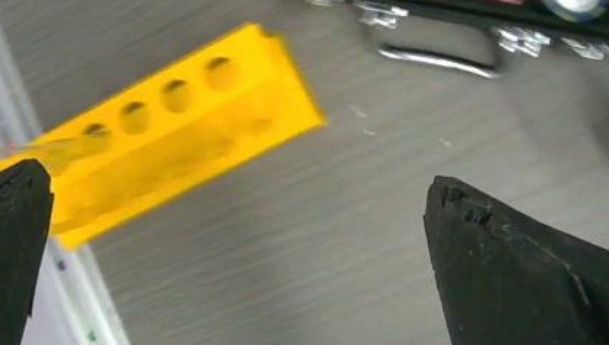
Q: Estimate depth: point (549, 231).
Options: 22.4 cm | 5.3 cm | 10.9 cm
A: 10.9 cm
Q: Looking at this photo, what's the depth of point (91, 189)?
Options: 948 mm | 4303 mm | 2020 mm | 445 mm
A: 445 mm
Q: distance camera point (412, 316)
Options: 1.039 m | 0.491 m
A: 0.491 m
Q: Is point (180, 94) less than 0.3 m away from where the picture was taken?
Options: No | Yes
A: No
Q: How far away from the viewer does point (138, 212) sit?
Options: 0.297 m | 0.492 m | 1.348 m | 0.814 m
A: 0.492 m
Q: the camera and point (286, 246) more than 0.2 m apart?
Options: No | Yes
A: Yes
